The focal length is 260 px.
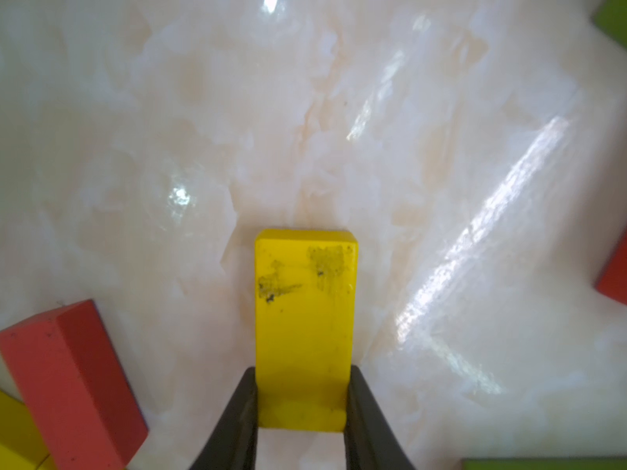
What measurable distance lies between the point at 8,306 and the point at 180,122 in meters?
0.106

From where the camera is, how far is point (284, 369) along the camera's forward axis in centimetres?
8.1

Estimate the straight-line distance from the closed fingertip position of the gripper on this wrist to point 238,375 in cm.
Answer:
2.7

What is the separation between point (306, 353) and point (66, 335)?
0.281 ft

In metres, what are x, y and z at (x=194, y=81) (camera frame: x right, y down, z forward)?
(-0.038, -0.046, 0.082)

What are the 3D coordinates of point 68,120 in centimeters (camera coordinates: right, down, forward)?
(-8.5, -3.7, 8.6)

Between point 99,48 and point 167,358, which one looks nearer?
point 99,48

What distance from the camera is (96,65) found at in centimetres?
8.2

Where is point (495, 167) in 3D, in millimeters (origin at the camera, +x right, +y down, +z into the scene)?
(55, -19, 82)

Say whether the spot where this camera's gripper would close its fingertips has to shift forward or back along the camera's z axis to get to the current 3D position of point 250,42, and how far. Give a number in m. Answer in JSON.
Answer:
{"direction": "back", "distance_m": 0.018}

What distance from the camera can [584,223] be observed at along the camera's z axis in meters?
0.085

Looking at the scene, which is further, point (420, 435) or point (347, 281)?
point (420, 435)

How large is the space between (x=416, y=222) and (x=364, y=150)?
2.8 centimetres

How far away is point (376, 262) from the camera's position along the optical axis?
0.091 metres

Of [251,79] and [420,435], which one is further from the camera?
[420,435]

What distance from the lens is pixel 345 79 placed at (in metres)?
0.079

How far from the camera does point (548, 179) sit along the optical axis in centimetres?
8.2

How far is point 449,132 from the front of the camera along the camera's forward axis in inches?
3.19

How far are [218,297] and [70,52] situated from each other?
9.2 cm

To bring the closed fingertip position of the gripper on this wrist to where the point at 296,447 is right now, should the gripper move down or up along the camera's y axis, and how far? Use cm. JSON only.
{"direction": "down", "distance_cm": 3.3}

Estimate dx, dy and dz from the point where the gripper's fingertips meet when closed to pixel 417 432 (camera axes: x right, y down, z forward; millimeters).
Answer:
(44, 23, 9)

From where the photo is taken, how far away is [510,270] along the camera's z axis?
0.089 meters

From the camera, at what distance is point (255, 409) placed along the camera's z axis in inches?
3.25

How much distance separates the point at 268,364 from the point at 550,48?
11.7cm

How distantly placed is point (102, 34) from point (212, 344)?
0.350 feet
